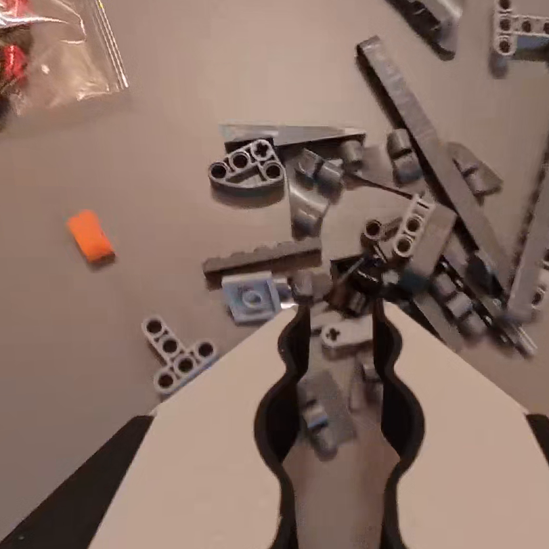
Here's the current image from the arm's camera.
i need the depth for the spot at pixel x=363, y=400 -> Approximately 17.9 cm.
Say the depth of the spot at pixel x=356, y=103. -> Its depth is about 20.5 cm.
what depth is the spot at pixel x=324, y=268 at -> Somewhere near 19.2 cm.
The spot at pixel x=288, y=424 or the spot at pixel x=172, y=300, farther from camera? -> The spot at pixel x=172, y=300 is more distant.
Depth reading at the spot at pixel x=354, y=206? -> It's roughly 19.6 cm from the lens.
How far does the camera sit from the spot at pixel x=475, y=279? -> About 18.2 cm.
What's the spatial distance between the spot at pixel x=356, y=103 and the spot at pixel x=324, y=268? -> The distance is about 6.1 cm.
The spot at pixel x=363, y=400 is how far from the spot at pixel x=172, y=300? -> It comes to 7.3 cm.
